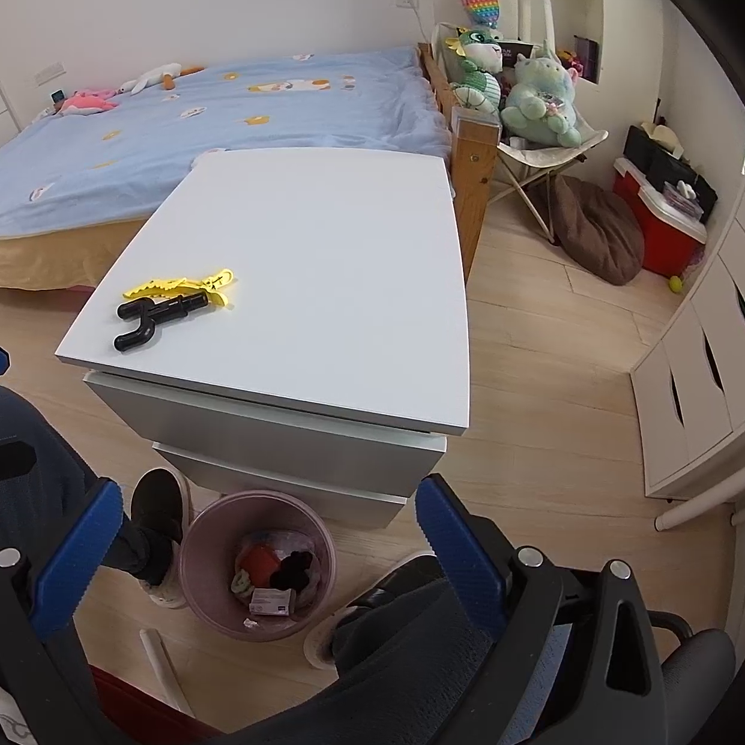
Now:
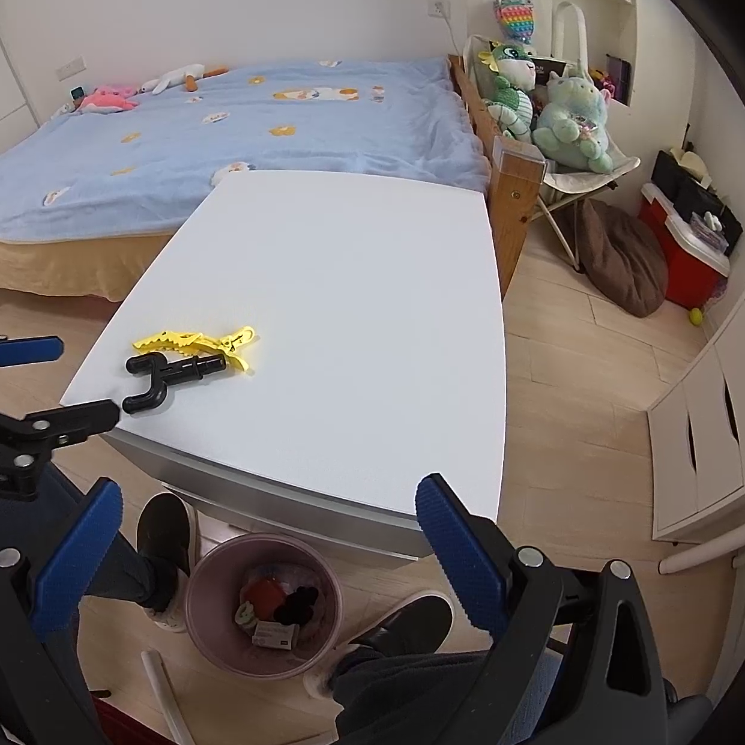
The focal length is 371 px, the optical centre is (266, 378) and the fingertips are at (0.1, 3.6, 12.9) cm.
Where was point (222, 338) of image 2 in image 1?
[204, 280]
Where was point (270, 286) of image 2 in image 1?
[246, 239]
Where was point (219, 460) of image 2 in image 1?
[204, 382]
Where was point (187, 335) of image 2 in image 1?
[172, 281]
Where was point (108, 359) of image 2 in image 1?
[100, 311]
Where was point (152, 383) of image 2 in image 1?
[141, 323]
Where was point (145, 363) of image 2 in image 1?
[134, 308]
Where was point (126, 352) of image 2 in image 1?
[116, 303]
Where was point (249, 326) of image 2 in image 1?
[228, 269]
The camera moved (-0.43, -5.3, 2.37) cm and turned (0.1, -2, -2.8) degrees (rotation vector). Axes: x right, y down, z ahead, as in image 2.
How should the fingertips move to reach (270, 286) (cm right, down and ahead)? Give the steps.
Same point in image 1: (246, 239)
Lens distortion: too large to triangulate
Estimated depth ≈ 31.7 cm
Right of the camera ≈ 0.4 cm
Down from the camera ≈ -8.1 cm
From the fingertips = (right, down, depth) - fingertips = (0.4, -8.1, 31.7) - (0.1, 3.6, 12.9) = (0.3, -11.7, 18.8) cm
Between the fingers? no
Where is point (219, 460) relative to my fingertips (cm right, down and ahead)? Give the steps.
Same point in image 1: (204, 382)
Lens distortion: small
Without the rotation = (204, 382) rotated by (-0.1, 2, 2.8) degrees = (217, 380)
Disparity in y = 380 - 460 = -80 px
Pixels from centre = 380 - 378 = 2 px
Depth = (focal length · move down - pixels from centre · move ahead) / disparity = (371 · (-5.3) - 2 · 2.37) / (-80) = (-1966.3 - 4.74) / (-80) = -1971.04 / (-80) = 24.6 cm
Right of the camera ≈ -3.2 cm
Down from the camera ≈ 5.6 cm
From the fingertips = (right, down, depth) - fingertips = (-3.2, 5.6, 24.6) - (0.1, 3.6, 12.9) = (-3.3, 2.0, 11.7) cm
Between the fingers? no
